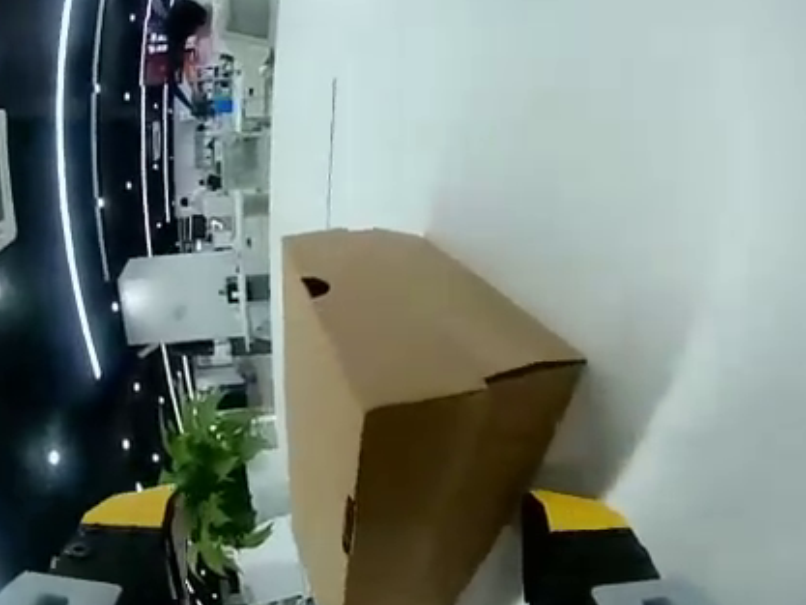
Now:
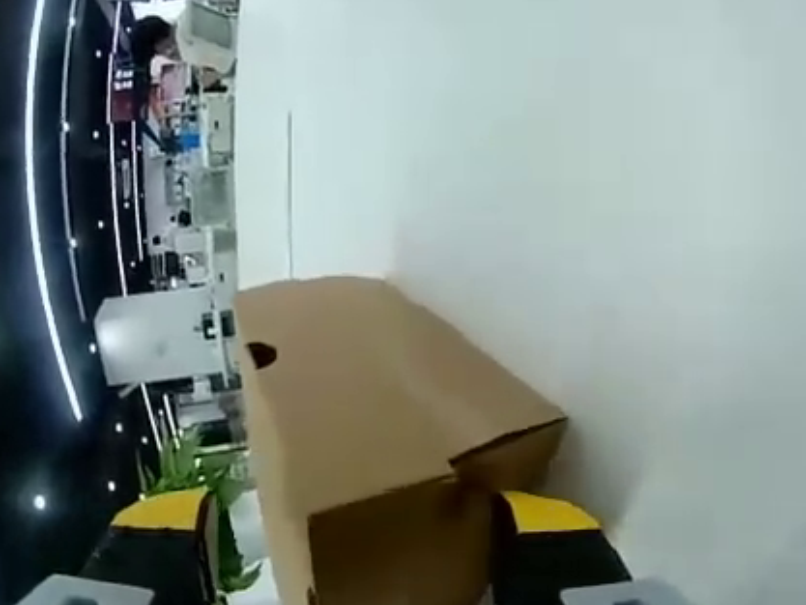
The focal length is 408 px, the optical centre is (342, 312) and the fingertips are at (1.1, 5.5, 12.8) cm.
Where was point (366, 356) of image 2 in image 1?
[409, 293]
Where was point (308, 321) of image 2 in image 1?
[357, 263]
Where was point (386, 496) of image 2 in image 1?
[430, 402]
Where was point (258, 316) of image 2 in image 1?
[310, 255]
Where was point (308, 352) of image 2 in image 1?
[358, 287]
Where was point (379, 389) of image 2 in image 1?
[423, 319]
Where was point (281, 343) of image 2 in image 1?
[332, 278]
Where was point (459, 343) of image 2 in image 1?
[490, 292]
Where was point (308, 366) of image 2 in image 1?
[358, 298]
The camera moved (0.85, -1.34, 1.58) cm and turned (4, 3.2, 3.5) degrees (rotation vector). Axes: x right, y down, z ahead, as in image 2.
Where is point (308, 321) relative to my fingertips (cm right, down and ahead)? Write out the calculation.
In image 1: (357, 263)
Lens distortion: small
With the camera's turn undone = (357, 263) rotated by (-4, -3.2, -3.5) degrees = (332, 292)
Parallax in y = 292 - 321 = -29 px
Pixels from centre = 292 - 312 = -20 px
Depth = (focal length × move down - pixels from centre × move ahead) / parallax = (408 × (-1.34) - (-20) × 1.58) / (-29) = (-546.72 - (-31.6)) / (-29) = -515.12 / (-29) = 17.8 cm
Right of the camera = (x - centre x) × depth / focal length = (308 - 342) × 17.8 / 408 = -1.5 cm
Down from the camera = (y - centre y) × depth / focal length = (321 - 312) × 17.8 / 408 = 0.4 cm
From the fingertips = (right, down, depth) - fingertips = (-1.5, 0.4, 17.8) - (1.1, 5.5, 12.8) = (-2.6, -5.1, 5.0) cm
If I closed now, would that point be between the fingertips? no
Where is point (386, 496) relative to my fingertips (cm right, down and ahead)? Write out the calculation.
In image 1: (430, 402)
Lens distortion: too large to triangulate
Estimated depth ≈ 9.2 cm
Right of the camera ≈ 1.1 cm
Down from the camera ≈ 4.5 cm
From the fingertips = (right, down, depth) - fingertips = (1.1, 4.5, 9.2) - (1.1, 5.5, 12.8) = (0.0, -1.0, -3.6) cm
If I closed now, would that point be between the fingertips? maybe
